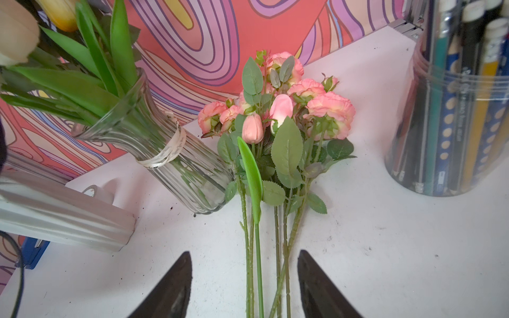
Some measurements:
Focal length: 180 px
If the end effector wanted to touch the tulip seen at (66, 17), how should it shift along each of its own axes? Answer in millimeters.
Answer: 164 to the left, 123 up and 133 forward
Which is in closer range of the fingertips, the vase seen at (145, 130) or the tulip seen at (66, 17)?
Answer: vase
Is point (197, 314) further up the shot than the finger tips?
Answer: no
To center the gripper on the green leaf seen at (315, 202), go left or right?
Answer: right
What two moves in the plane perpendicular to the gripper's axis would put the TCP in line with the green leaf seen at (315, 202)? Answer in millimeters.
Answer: 94 to the right and 71 down
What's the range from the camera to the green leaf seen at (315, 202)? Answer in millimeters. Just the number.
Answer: 243
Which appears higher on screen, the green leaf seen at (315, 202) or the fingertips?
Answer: the green leaf seen at (315, 202)
